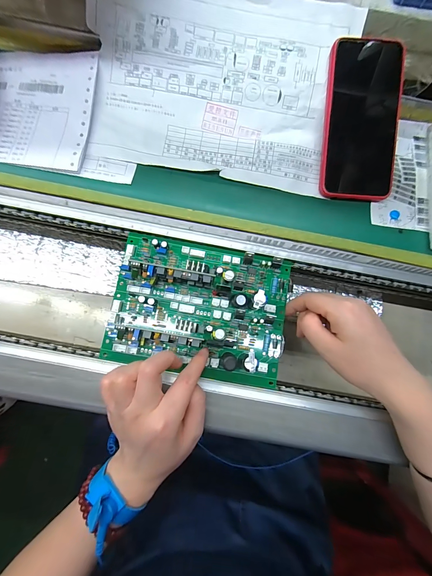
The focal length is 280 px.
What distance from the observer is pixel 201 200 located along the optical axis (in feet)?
0.988

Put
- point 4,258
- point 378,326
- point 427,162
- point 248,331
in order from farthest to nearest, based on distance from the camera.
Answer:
point 4,258, point 427,162, point 248,331, point 378,326

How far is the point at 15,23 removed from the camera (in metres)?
0.315

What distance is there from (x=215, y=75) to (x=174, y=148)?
0.291 ft

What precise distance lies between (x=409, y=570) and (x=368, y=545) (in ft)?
0.228

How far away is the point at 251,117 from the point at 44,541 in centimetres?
47.5

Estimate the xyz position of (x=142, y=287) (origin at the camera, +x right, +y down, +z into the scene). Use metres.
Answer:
(-0.076, -0.001, 0.290)

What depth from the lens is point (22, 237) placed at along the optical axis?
0.390 m

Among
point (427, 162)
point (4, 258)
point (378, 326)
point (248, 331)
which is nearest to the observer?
point (378, 326)

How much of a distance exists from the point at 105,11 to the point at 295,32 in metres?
0.202

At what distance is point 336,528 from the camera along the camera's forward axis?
594mm

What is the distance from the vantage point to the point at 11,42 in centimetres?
32.4

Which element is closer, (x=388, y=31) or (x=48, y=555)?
(x=48, y=555)

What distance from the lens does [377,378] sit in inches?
9.21

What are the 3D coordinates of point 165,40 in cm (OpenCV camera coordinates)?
(-5.5, -26.5, 30.1)

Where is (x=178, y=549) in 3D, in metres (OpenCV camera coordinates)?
(-0.039, 0.271, 0.292)

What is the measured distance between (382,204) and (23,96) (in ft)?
1.368

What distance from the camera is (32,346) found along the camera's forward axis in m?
0.281

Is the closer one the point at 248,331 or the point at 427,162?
the point at 248,331

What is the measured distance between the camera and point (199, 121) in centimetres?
31.7

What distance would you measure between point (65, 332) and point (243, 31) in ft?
1.375

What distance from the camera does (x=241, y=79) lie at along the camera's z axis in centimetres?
30.6

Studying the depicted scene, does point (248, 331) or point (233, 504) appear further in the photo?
point (233, 504)
